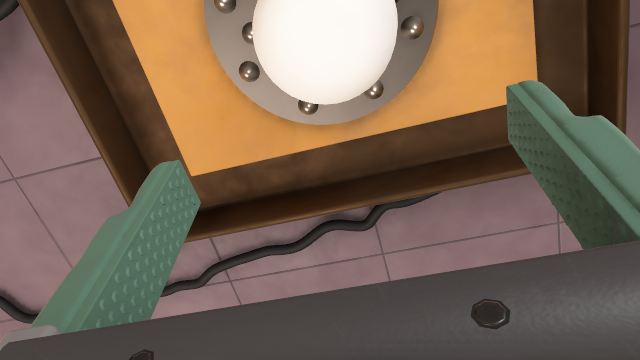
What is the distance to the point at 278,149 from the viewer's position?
0.51 meters

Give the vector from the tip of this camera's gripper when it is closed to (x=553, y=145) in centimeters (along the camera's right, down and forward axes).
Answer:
(5.0, 0.2, -4.4)

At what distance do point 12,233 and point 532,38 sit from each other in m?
0.70

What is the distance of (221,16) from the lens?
43.2cm

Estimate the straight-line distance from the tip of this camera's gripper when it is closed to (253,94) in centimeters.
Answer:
33.3

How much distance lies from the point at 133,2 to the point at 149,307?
1.357ft

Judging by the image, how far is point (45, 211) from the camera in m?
0.59

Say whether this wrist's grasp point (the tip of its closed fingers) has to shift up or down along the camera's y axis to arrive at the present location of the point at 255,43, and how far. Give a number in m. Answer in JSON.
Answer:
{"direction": "up", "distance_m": 0.082}

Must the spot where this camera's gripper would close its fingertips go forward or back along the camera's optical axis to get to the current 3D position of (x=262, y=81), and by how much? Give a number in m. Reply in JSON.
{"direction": "forward", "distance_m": 0.307}

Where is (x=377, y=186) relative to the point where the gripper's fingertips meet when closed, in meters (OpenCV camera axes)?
(0.057, 0.018, 0.339)

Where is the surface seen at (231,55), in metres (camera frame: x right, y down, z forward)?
(-0.090, -0.127, 0.449)

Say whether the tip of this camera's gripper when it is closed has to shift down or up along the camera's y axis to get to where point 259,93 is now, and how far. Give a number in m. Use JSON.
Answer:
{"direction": "up", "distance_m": 0.081}

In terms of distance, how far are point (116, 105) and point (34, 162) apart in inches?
6.20

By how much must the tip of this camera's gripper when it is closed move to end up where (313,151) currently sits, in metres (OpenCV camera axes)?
(-0.014, -0.023, 0.361)

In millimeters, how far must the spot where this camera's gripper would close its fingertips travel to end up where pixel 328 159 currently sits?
365

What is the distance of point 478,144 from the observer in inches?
19.48

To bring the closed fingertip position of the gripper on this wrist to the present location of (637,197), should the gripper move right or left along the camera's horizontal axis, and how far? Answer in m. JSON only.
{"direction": "right", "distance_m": 0.053}

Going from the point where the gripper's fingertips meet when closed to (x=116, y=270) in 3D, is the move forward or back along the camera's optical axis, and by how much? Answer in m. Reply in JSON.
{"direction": "back", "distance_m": 0.041}

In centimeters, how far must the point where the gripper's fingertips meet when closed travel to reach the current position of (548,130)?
6.5

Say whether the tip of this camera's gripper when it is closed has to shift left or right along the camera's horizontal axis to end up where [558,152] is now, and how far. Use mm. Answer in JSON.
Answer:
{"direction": "right", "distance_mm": 50}
